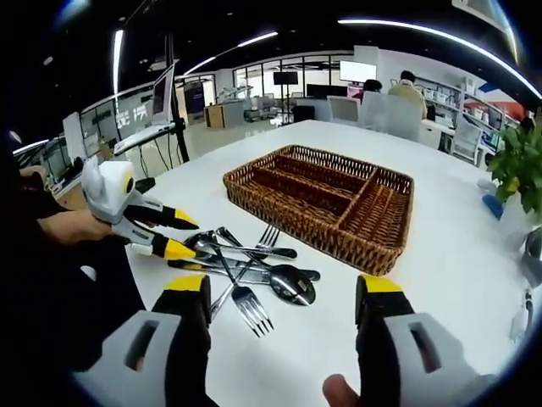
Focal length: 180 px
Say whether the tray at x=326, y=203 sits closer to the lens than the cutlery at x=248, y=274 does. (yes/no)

No

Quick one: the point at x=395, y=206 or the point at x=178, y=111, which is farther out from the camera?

The point at x=178, y=111

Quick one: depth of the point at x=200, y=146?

Approx. 339 cm

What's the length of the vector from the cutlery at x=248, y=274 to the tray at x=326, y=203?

Approx. 18 cm

